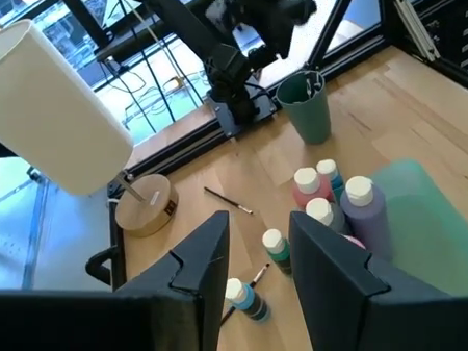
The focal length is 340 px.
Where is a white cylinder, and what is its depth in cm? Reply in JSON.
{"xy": [11, 84], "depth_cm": 42.7}
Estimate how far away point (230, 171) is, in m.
0.709
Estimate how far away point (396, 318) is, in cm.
4.9
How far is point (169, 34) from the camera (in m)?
1.054
